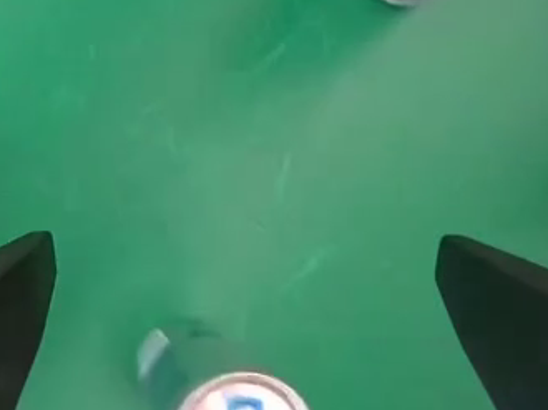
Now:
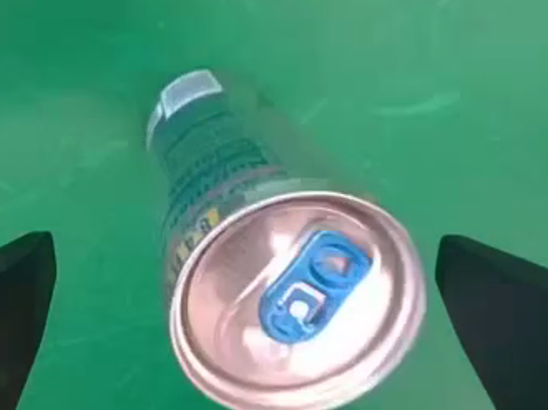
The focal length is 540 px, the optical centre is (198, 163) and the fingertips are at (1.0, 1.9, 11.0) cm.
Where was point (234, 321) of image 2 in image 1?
out of view
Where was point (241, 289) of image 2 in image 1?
out of view
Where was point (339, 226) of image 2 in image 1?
[240, 396]
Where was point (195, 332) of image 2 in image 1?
out of view
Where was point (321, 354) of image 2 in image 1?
out of view
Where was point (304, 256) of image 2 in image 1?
out of view
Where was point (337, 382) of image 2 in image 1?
out of view
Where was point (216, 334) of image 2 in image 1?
out of view
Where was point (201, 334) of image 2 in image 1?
out of view
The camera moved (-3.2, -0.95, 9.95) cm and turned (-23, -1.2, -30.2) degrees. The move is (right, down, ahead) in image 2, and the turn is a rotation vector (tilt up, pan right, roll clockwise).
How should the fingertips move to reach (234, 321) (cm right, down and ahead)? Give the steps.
Match in image 1: out of view, so can't triangulate
Estimated depth ≈ 10.9 cm
Right of the camera = (x - centre x) * depth / focal length = (234 - 198) * 10.9 / 540 = 0.7 cm
Down from the camera = (y - centre y) * depth / focal length = (321 - 163) * 10.9 / 540 = 3.2 cm
Offset = (right, down, depth) - fingertips = (0.7, 3.2, 10.9) - (1.0, 1.9, 11.0) = (-0.3, 1.3, -0.1) cm
If I closed now, would that point be between the fingertips? maybe
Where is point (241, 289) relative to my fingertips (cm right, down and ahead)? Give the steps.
Match in image 1: out of view, so can't triangulate
Estimated depth ≈ 10.7 cm
Right of the camera = (x - centre x) * depth / focal length = (241 - 198) * 10.7 / 540 = 0.9 cm
Down from the camera = (y - centre y) * depth / focal length = (289 - 163) * 10.7 / 540 = 2.5 cm
Offset = (right, down, depth) - fingertips = (0.9, 2.5, 10.7) - (1.0, 1.9, 11.0) = (-0.1, 0.6, -0.3) cm
If I closed now, would that point be between the fingertips? yes
